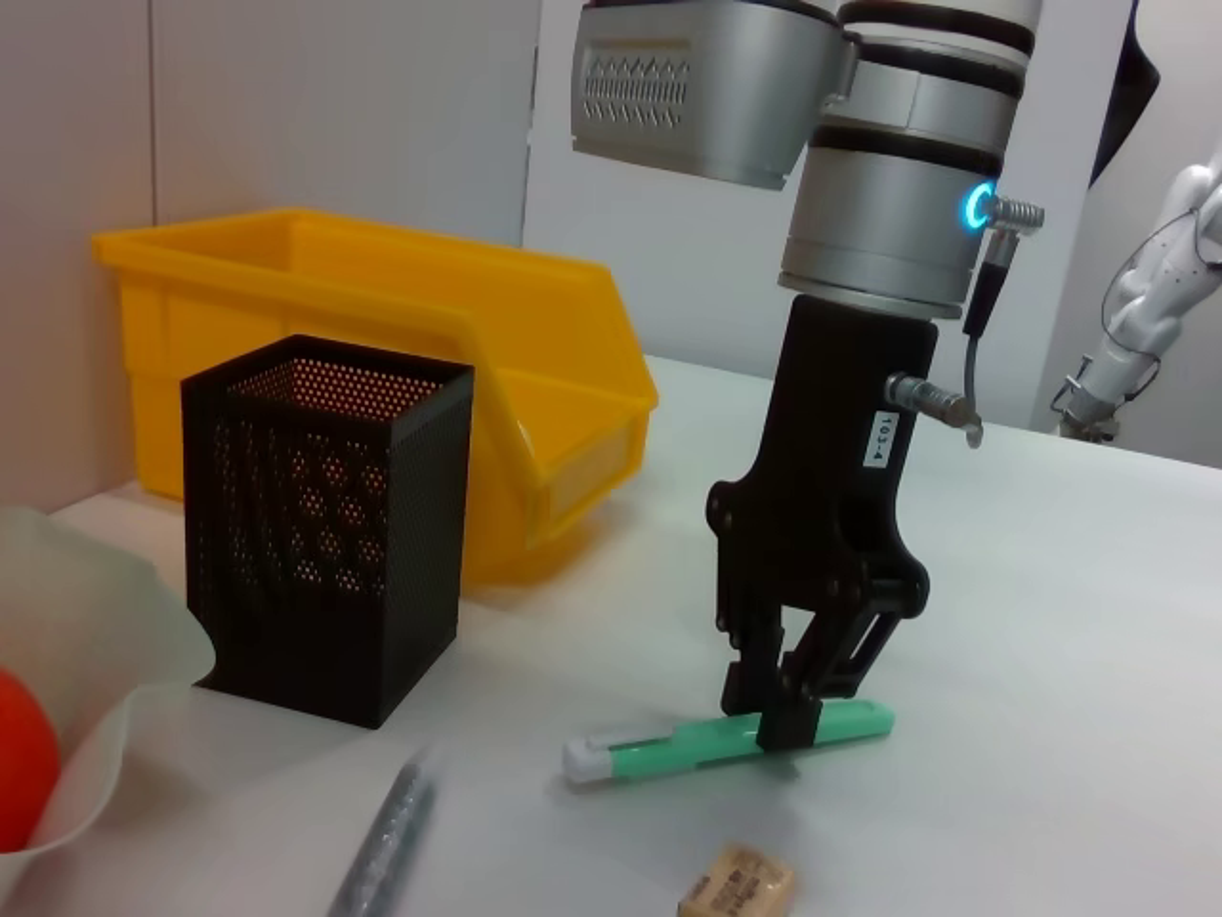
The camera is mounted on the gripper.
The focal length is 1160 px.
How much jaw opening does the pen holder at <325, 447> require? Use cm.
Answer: 9.6 cm
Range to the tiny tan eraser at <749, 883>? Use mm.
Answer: 318 mm
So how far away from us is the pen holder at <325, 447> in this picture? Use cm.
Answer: 35.7 cm
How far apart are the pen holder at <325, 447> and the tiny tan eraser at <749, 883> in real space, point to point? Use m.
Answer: 0.177 m
